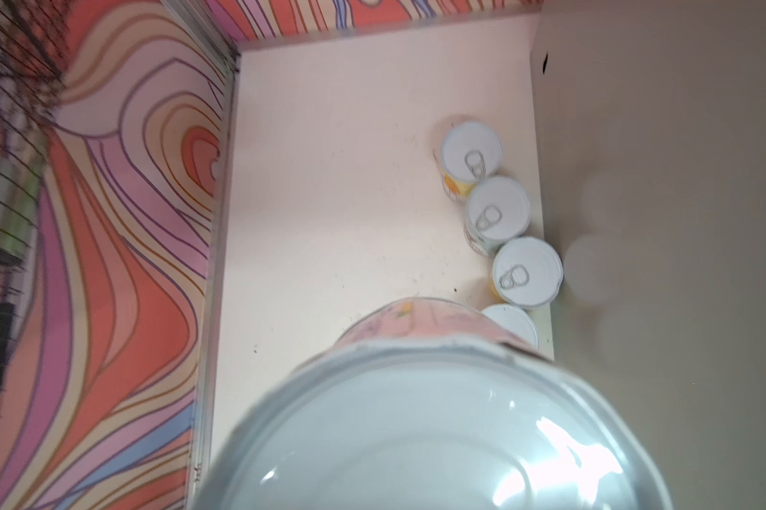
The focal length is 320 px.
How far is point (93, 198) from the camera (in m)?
0.358
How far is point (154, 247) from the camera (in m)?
0.428
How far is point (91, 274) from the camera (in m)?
0.355
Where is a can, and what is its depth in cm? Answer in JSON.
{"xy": [497, 207], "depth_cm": 37.0}
